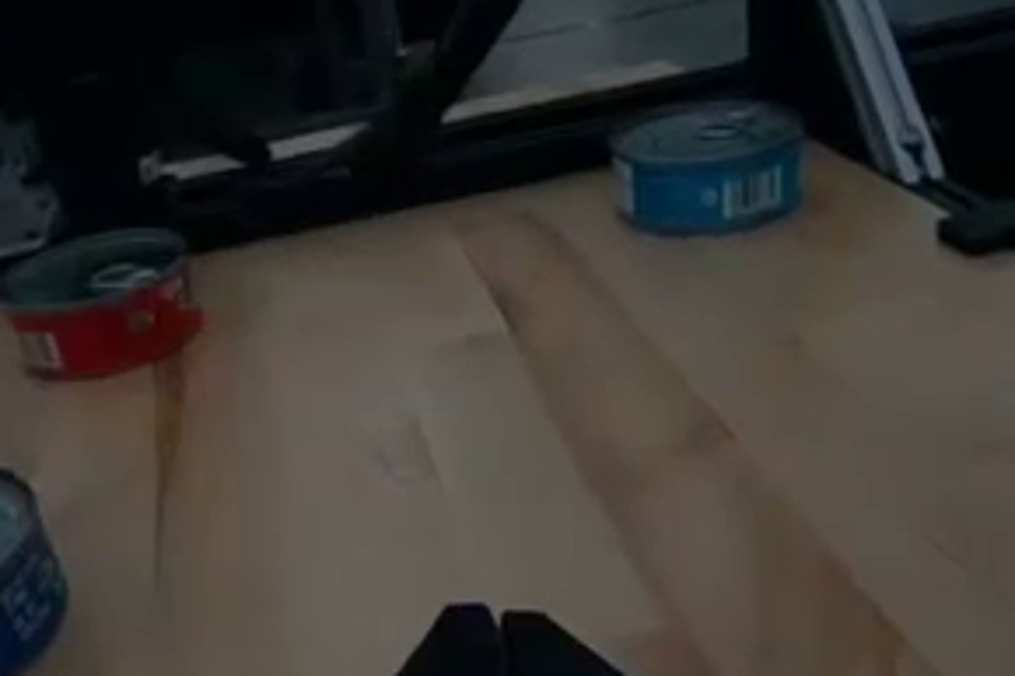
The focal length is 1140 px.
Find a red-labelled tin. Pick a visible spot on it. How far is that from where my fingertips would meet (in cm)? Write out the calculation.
Where the fingertips would meet: pixel (518, 669), depth ≈ 11.0 cm
Red-labelled tin: pixel (99, 302), depth ≈ 46.1 cm
Forward = object depth − fingertip depth = 46.1 − 11.0 = 35.1 cm
Right of the fingertips ≈ -13.7 cm
Down from the fingertips ≈ -8.8 cm
Total distance = √(forward² + right² + down²) = √(35.1² + (-13.7)² + (-8.8)²) = 38.7 cm
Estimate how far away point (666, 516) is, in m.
0.326
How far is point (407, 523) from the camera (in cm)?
34.6
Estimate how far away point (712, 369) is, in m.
0.396
